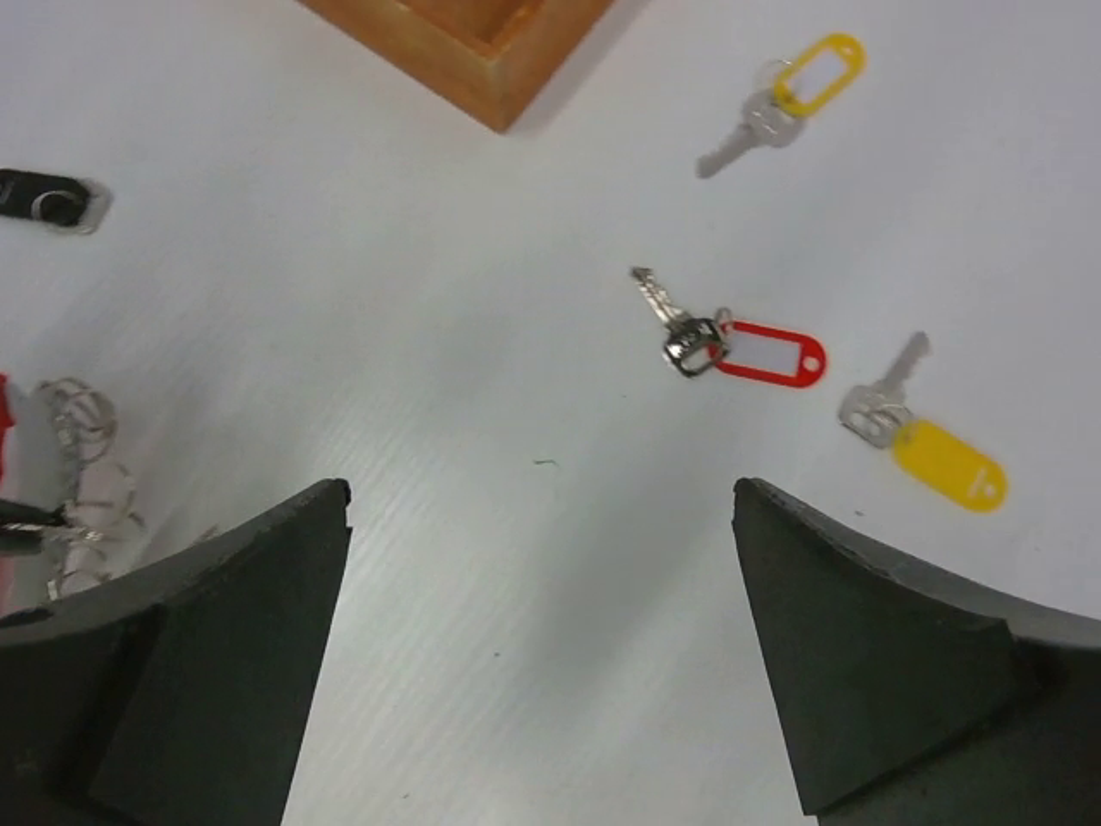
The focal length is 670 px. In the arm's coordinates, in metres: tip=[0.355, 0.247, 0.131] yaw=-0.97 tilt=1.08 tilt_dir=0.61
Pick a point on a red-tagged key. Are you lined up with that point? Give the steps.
Red-tagged key: pixel (766, 353)
Going straight down, the gripper lands at: (547, 515)
Error right in the image ≈ 0.090 m
Error up in the image ≈ 0.066 m
Image right, in the arm's axes = (cos(yaw), sin(yaw)) = (cos(-0.97), sin(-0.97)) = (0.565, -0.825)
Image up, in the arm's axes = (-sin(yaw), cos(yaw)) = (0.825, 0.565)
Move = error right × image right + error up × image up = 0.090 × (0.565, -0.825) + 0.066 × (0.825, 0.565) = (0.105, -0.037) m
Goal = tip + move = (0.355, 0.247) + (0.105, -0.037) = (0.460, 0.210) m
Distance to move = √(0.105² + (-0.037)²) = 0.111 m
Lined up (within 0.02 m)? 0.111 ≥ 0.02, so no
